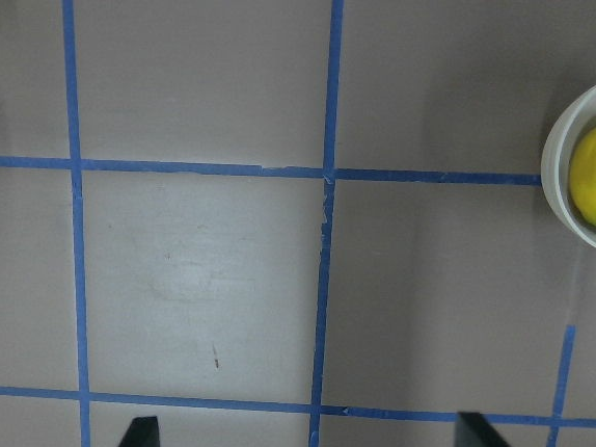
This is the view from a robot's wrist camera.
tool tip to the bowl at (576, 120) ... 15.0in.
